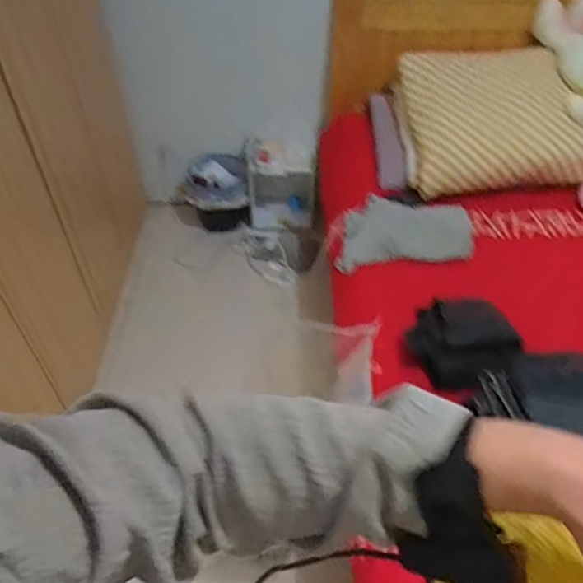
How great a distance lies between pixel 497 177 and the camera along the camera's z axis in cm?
192.9

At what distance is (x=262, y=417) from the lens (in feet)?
1.157

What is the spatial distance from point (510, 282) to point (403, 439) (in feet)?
5.074

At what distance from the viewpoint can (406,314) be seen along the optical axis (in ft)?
5.774

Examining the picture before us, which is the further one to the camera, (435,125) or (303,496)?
(435,125)

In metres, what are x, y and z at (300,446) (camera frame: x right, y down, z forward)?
(0.005, 0.094, 0.339)

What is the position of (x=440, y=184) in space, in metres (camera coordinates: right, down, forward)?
(0.502, -0.361, 1.884)

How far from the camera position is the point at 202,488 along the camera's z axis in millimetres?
341

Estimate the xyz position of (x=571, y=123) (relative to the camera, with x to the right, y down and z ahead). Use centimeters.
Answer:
(93.5, -56.0, 187.6)

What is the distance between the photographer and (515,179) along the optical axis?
1.921m

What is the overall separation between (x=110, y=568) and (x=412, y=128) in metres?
1.978

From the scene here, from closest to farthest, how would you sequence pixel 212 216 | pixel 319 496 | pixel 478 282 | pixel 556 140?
pixel 319 496
pixel 478 282
pixel 556 140
pixel 212 216

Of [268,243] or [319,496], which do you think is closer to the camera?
[319,496]

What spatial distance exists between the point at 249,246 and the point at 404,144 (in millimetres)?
692

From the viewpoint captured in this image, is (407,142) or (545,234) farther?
(407,142)

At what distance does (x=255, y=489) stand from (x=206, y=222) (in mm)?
1914

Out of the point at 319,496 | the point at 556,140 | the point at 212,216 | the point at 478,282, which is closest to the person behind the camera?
the point at 319,496

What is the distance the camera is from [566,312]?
5.741 feet

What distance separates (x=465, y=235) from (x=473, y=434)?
4.683 ft

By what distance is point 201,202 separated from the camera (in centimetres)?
206.1

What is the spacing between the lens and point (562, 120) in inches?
74.16

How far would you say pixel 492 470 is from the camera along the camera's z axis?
0.305 m
